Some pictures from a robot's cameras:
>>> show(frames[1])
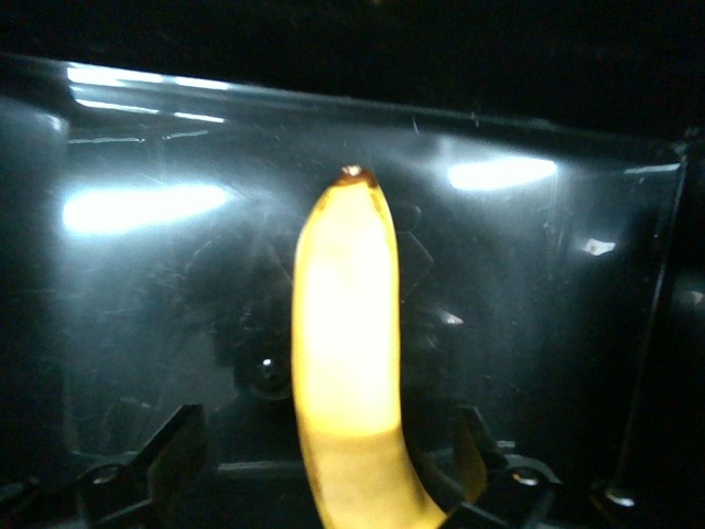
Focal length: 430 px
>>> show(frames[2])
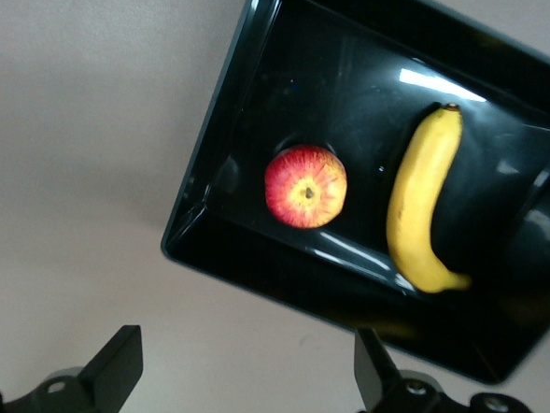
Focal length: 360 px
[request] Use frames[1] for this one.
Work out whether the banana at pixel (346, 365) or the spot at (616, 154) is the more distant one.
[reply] the spot at (616, 154)
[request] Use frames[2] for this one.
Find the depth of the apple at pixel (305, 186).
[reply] around 301 mm
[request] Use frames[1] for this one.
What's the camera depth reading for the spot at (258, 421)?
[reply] around 176 mm
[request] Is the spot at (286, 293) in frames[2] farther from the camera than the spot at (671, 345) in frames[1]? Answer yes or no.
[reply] yes
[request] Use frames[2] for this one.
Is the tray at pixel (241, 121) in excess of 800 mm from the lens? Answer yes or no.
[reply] no
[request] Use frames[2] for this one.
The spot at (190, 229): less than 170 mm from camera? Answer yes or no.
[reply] no
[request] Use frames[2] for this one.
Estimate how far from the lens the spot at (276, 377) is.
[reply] around 455 mm
